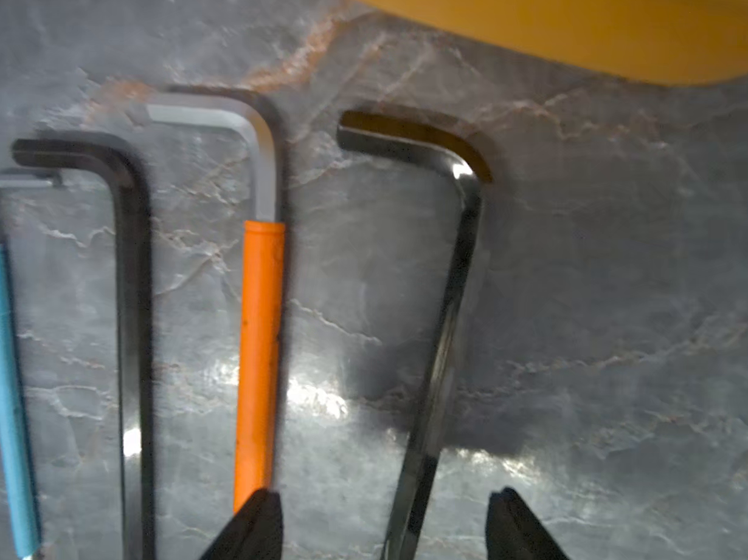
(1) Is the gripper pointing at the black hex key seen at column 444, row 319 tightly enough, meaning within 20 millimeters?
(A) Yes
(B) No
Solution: B
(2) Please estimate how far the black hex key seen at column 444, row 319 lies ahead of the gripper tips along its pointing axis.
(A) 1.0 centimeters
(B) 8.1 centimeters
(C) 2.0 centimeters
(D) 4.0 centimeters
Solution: D
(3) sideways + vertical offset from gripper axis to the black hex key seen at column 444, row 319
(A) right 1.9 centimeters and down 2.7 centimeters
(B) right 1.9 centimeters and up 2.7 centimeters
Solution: B
